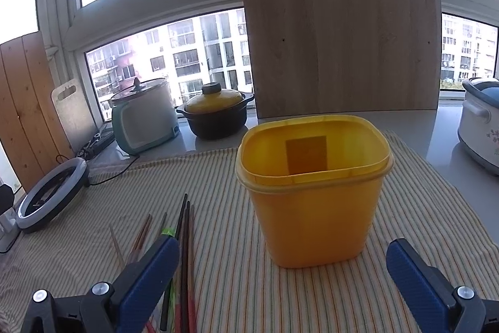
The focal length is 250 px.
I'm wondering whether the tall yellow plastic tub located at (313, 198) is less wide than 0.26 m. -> Yes
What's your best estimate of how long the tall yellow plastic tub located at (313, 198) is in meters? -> 0.172
